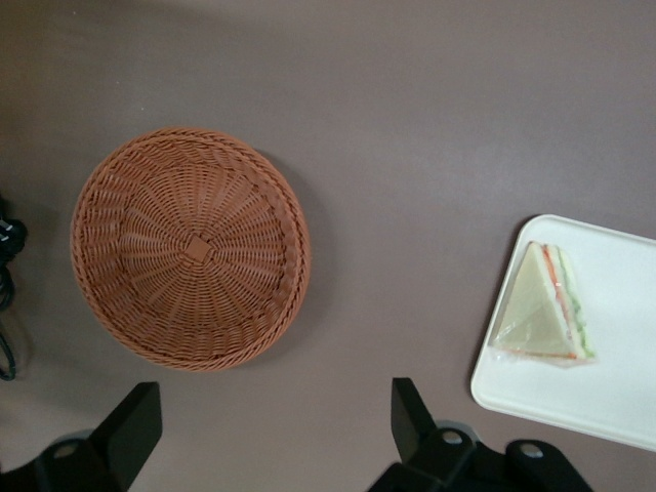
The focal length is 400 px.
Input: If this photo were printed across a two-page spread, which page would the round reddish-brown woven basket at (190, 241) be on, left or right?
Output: left
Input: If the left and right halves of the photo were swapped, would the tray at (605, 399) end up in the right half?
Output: no
